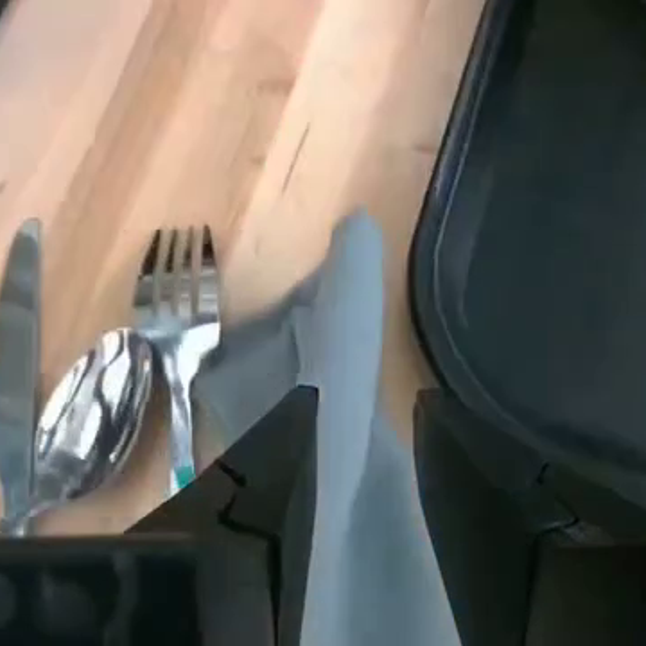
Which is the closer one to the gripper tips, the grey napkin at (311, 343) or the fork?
The grey napkin
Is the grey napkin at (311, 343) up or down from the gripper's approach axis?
Down
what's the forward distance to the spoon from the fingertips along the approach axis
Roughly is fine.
Approximately 71 mm
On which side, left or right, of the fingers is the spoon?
Left
